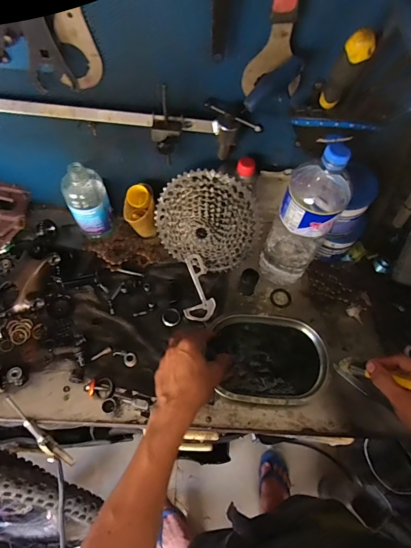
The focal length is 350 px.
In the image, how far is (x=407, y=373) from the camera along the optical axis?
474 mm

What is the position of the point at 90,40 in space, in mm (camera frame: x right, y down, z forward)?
(-148, -302, 448)

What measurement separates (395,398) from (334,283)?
0.876 ft

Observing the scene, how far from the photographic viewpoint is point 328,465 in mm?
1284

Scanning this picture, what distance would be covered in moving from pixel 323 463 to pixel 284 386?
92.4cm

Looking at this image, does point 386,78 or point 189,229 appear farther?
point 189,229

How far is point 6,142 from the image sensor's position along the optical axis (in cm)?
60.1

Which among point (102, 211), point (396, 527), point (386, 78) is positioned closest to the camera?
point (386, 78)

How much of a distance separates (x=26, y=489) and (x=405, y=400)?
74.6 centimetres

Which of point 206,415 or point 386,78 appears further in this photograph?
point 206,415

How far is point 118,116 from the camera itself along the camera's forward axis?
20.48 inches

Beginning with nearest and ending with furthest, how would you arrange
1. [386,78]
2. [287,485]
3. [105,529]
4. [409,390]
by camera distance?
[105,529] → [386,78] → [409,390] → [287,485]

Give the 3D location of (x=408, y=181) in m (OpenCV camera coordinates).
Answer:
(0.347, -0.158, 0.593)

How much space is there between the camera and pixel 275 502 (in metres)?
1.19

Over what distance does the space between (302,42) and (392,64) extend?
0.418 feet

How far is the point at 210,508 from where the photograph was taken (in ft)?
3.98

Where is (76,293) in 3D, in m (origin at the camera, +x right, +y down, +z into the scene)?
(-0.244, 0.038, 0.655)

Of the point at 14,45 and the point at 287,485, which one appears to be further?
the point at 287,485

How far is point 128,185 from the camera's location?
0.67 meters

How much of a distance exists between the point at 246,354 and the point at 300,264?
19.7 centimetres

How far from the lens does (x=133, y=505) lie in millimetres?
359

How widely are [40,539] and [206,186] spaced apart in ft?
3.85

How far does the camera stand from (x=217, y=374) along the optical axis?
0.48 m
